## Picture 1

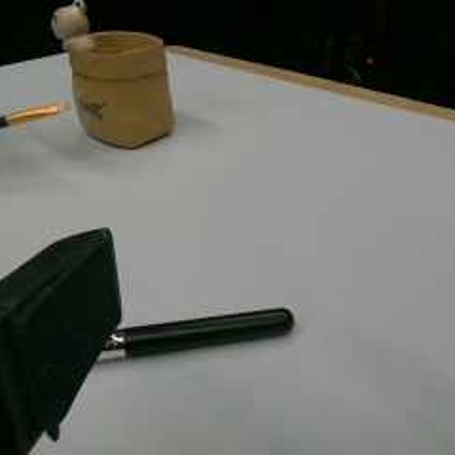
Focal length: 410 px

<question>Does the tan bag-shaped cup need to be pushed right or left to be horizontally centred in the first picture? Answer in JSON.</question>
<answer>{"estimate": "right"}</answer>
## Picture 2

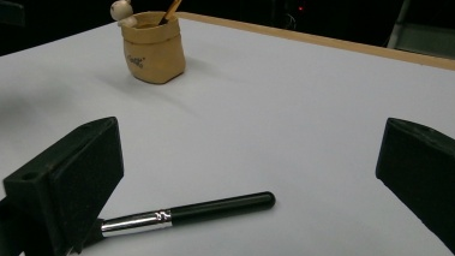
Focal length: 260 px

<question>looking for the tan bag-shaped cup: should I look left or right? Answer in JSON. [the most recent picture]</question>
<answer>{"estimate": "left"}</answer>
